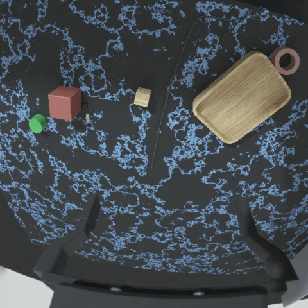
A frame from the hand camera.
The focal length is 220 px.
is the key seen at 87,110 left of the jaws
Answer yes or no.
yes
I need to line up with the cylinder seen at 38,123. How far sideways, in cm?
30.6cm left
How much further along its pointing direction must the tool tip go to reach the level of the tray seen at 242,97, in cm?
approximately 29.0cm
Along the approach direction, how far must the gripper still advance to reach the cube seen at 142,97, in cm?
approximately 27.1cm
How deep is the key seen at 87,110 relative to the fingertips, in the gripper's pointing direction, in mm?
approximately 295mm
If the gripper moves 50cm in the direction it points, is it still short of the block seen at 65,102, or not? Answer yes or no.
no
